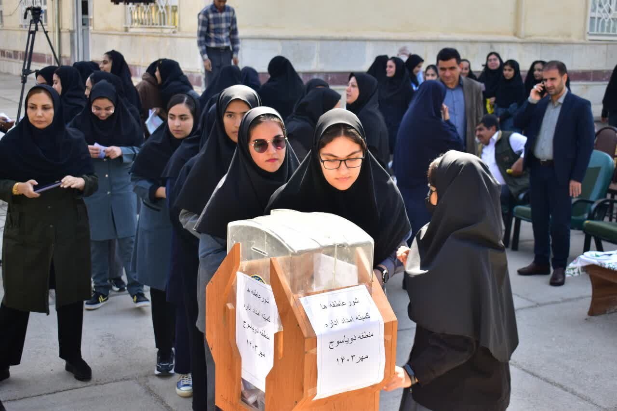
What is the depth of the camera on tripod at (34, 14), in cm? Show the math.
Opposite edges: (23, 14), (42, 14)
Real size ≈ 23.9 cm
Size in the image = 42 - 23 = 19 px
Focal length ≈ 750 px
Depth = focal length * real size / size in the image = 750 * 23.9 / 19 = 943.4 cm
